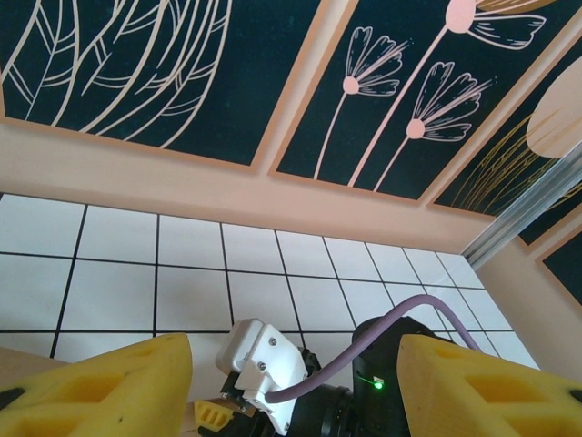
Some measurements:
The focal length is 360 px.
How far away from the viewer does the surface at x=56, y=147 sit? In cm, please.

It's 45.7 centimetres away.

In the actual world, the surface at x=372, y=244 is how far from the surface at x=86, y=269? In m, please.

Close to 0.513 metres.

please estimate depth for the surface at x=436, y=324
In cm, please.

Approximately 64.2 centimetres.

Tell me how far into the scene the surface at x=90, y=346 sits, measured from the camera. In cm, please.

Its depth is about 38.7 centimetres.

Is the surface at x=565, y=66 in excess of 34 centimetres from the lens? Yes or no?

Yes

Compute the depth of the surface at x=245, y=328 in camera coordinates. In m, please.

The surface at x=245, y=328 sits about 0.264 metres away.

